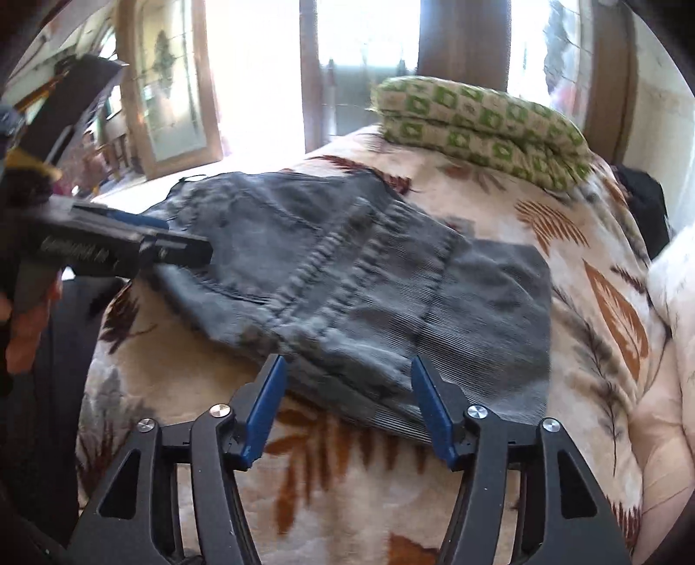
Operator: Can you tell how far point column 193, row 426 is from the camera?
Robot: Around 2.5 in.
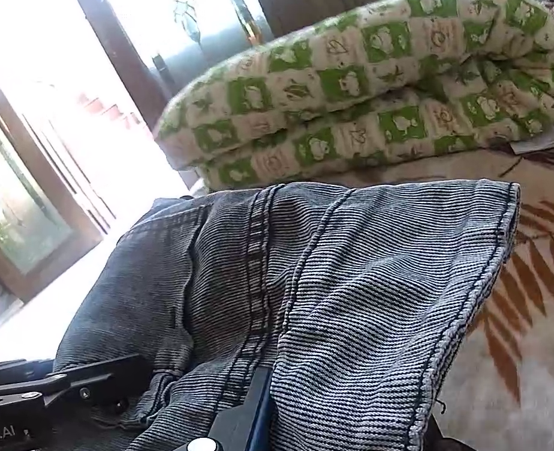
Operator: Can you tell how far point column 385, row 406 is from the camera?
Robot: Around 3.1 in.
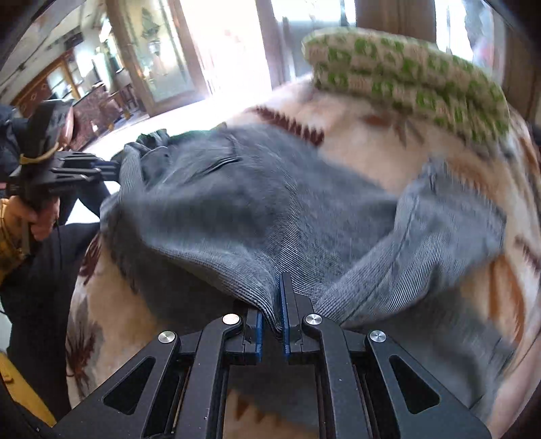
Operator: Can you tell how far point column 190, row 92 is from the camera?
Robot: Around 64.1 in.
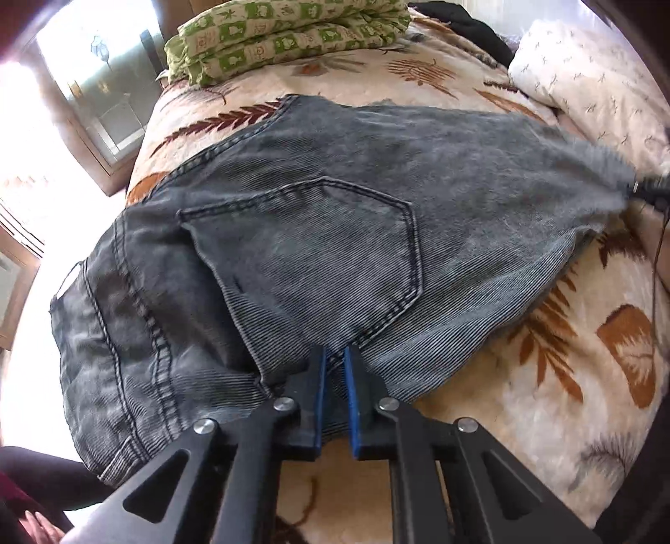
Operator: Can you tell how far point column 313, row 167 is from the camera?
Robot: Around 6.1 in.
